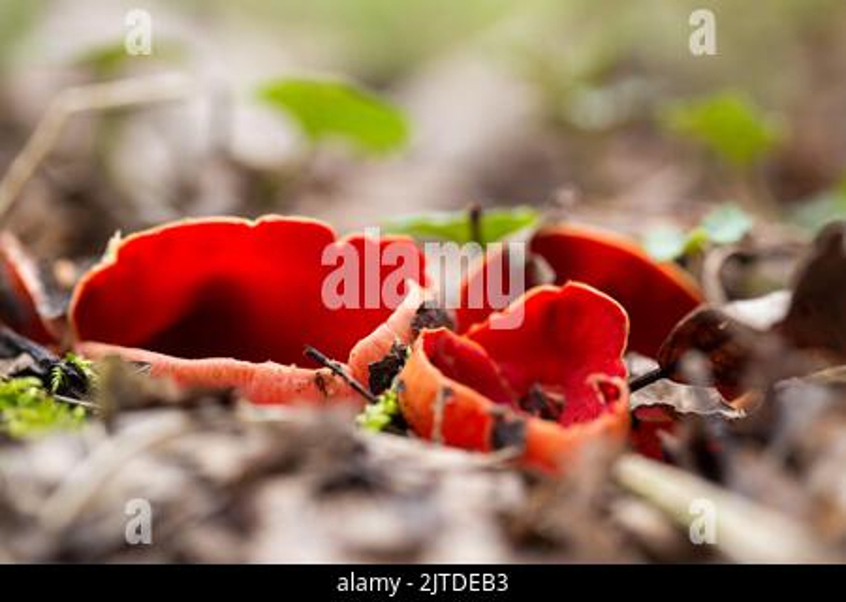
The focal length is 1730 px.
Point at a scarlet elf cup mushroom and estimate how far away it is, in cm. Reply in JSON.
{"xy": [247, 303], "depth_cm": 22.1}
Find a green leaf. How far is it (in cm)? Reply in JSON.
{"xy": [339, 113], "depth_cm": 35.7}
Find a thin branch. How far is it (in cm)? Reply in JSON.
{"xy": [728, 516], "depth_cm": 16.4}
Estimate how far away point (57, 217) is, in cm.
35.0
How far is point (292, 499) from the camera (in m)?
0.170
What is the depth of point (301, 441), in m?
0.173
